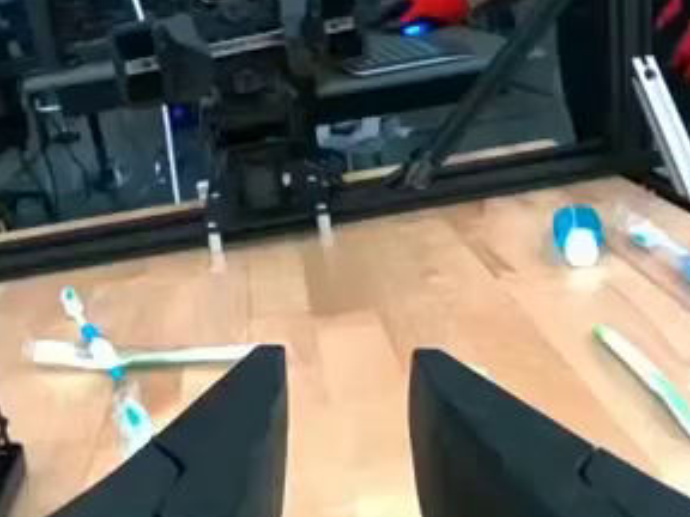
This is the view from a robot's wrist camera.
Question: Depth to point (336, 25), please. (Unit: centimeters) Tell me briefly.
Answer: I'd say 58.1 cm.

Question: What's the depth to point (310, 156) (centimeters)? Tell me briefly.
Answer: Depth: 78.6 cm.

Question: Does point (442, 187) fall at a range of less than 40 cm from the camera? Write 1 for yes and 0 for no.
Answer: 0

